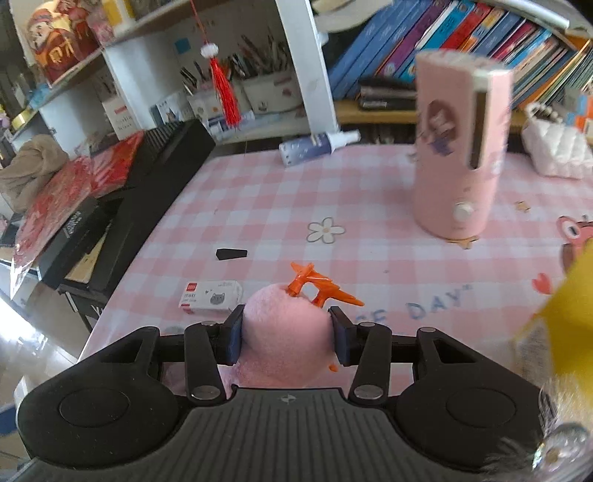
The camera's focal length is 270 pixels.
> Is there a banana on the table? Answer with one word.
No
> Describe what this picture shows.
A black gripper is at a fluffy pink toy with orange feet on a pink checked tablecloth, with a pink cylinder, a small white box and shelves of books and other items behind it.
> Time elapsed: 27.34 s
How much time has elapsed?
The time elapsed is 27.34 s.
> What's the extra depth of the point at [315, 145] beyond the pink plush toy at [285, 326] (cm)? Round it.
Approximately 26 centimeters
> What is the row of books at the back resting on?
The books are resting on a wooden shelf.
> Is the point at [441, 32] set back farther from the camera than the white eraser box at [211, 297]?
Yes
> Are the camera and the tall pink holder at [460, 156] more than 10 centimeters apart?
Yes
